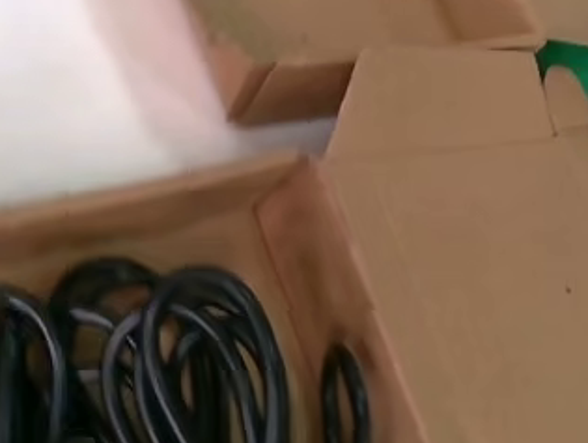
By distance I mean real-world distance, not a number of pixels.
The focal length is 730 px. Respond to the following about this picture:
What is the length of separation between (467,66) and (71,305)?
0.684ft

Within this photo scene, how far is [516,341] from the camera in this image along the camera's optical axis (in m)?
0.32

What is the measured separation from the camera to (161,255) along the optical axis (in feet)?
1.01

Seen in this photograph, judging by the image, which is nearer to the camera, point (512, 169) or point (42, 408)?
point (42, 408)

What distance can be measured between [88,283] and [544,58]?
0.988 ft

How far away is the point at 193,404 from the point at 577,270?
0.645ft

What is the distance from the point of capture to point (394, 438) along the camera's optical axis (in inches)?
11.12

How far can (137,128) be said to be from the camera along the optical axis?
0.33 metres

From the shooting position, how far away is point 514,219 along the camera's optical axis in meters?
0.35

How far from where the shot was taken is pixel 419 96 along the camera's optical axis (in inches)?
12.93

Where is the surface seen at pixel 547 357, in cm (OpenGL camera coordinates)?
(11.1, -5.9, -32.2)

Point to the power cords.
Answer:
(122, 404)

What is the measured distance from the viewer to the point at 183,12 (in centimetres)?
36.5

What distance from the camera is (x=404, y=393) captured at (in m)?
0.28

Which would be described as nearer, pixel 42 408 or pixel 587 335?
pixel 42 408

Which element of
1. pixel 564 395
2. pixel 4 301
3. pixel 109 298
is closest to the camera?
pixel 4 301

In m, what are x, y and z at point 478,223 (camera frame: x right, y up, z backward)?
(0.084, -0.001, -0.333)

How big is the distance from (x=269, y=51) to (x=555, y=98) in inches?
6.43
